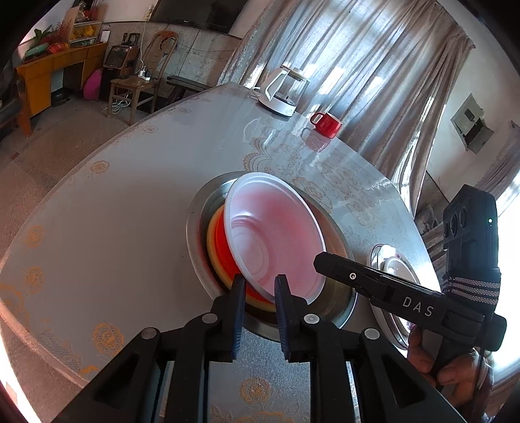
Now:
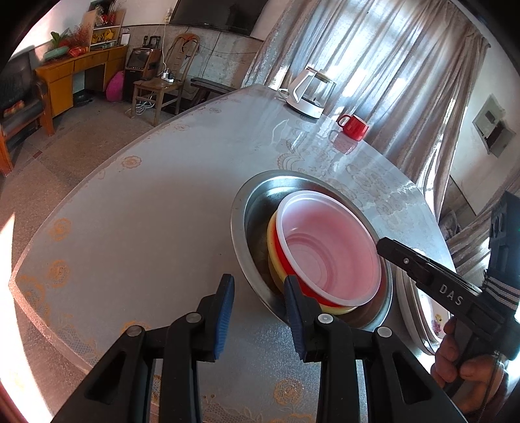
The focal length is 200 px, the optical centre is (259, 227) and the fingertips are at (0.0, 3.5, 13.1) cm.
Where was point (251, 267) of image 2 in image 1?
[203, 269]
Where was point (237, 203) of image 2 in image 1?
[193, 207]
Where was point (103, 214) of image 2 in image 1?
[73, 221]
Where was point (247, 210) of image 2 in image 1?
[204, 212]
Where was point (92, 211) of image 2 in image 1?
[63, 217]
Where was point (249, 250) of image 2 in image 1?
[203, 253]
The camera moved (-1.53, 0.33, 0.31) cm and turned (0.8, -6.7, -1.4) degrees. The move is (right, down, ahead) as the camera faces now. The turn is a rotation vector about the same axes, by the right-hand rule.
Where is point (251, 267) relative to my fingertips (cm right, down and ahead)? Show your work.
Same point in image 1: (203, 269)
Lens distortion: small
Corrected for the turn = (203, 269) rotated by (-0.8, 6.7, 1.4) degrees = (226, 270)
Disparity in x = 226 - 251 = -25 px
Pixels from centre = 226 - 259 = -33 px
Depth = (focal length * move right - pixels from centre * move ahead) / disparity = (200 * (-1.53) - (-33) * 0.31) / (-25) = (-306 - (-10.23)) / (-25) = -295.77 / (-25) = 11.8 cm
Right of the camera = (x - centre x) * depth / focal length = (251 - 259) * 11.8 / 200 = -0.5 cm
Down from the camera = (y - centre y) * depth / focal length = (267 - 227) * 11.8 / 200 = 2.4 cm
From the fingertips = (right, down, depth) - fingertips = (-0.5, 2.4, 11.8) - (0.0, 3.5, 13.1) = (-0.5, -1.1, -1.3) cm
If I closed now, would that point be between the fingertips? maybe
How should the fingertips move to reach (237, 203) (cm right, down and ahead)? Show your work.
Same point in image 1: (193, 207)
Lens distortion: too large to triangulate
Estimated depth ~ 14.5 cm
Right of the camera = (x - centre x) * depth / focal length = (237 - 259) * 14.5 / 200 = -1.6 cm
Down from the camera = (y - centre y) * depth / focal length = (203 - 227) * 14.5 / 200 = -1.7 cm
From the fingertips = (right, down, depth) - fingertips = (-1.6, -1.7, 14.5) - (0.0, 3.5, 13.1) = (-1.6, -5.2, 1.4) cm
If I closed now, would that point be between the fingertips? no
